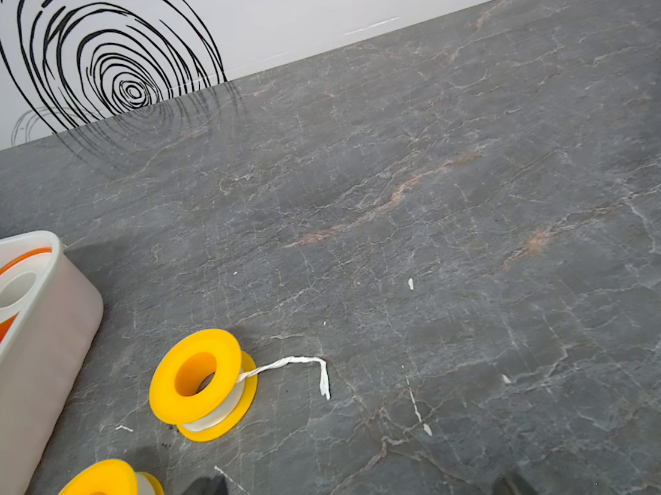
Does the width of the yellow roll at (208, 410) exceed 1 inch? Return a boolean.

true

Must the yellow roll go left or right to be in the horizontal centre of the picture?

right

